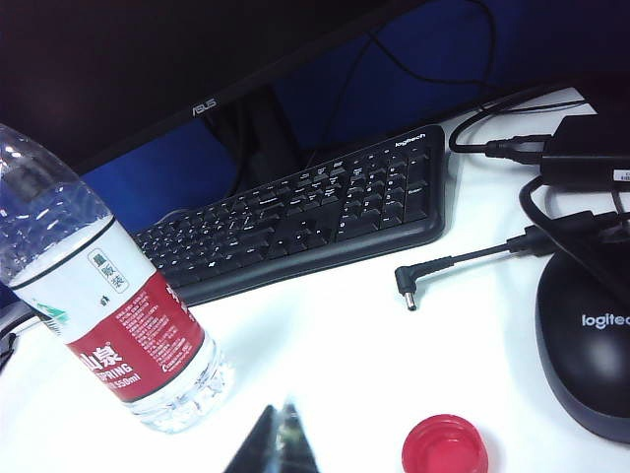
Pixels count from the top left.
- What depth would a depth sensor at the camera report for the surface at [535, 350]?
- About 0.213 meters.
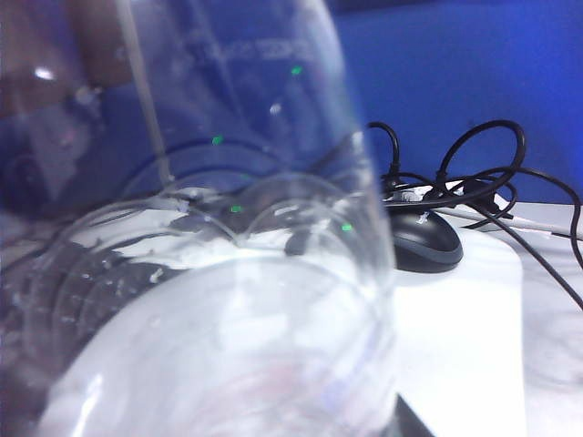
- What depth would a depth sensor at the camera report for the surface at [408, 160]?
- About 0.496 meters.
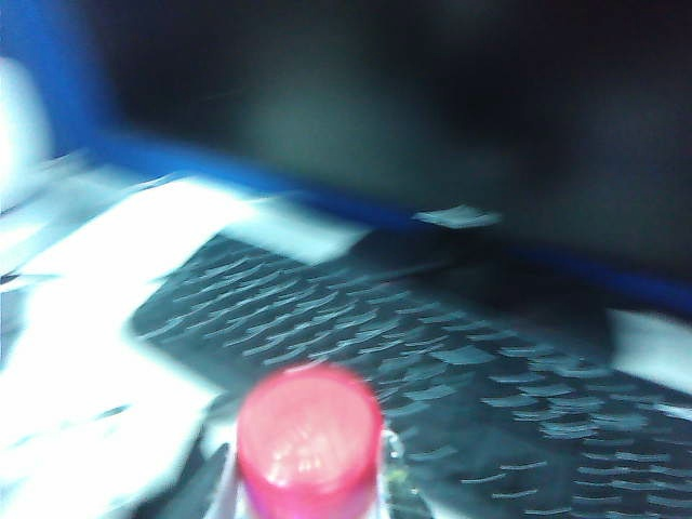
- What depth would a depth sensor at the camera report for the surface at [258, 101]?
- About 0.343 meters.
